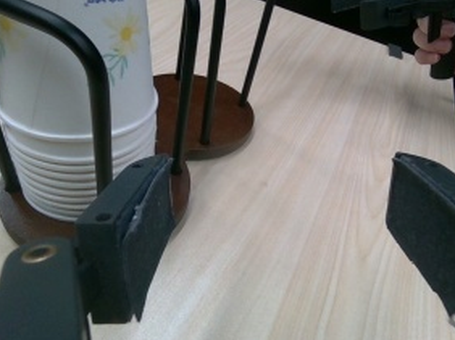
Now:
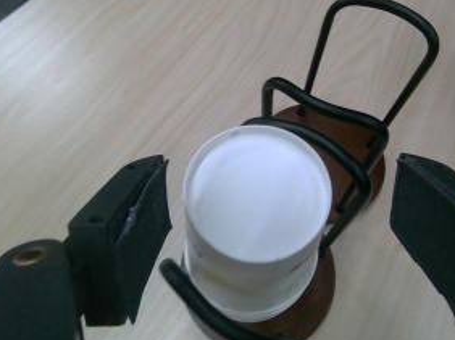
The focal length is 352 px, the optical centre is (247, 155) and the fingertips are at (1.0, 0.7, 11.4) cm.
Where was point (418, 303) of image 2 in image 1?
[280, 229]
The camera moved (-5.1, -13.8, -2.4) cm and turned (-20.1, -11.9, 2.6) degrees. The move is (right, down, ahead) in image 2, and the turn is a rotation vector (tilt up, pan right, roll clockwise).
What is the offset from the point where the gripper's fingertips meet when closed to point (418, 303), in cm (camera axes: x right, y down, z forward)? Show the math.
In image 1: (280, 229)
Lens distortion: small
Without the rotation = (280, 229) rotated by (20.1, 11.9, -2.6) degrees = (357, 101)
Parallax in y = 101 - 303 = -202 px
Pixels from centre = 101 - 155 = -54 px
Depth = (focal length * move down - pixels from centre * move ahead) / parallax = (352 * (-13.8) - (-54) * (-2.4)) / (-202) = (-4857.6 - 129.6) / (-202) = -4987.2 / (-202) = 24.7 cm
Right of the camera ≈ 12.2 cm
Down from the camera ≈ 10.6 cm
Offset = (right, down, depth) - fingertips = (12.2, 10.6, 24.7) - (1.0, 0.7, 11.4) = (11.2, 9.9, 13.3) cm
If I closed now, would that point be between the fingertips? no
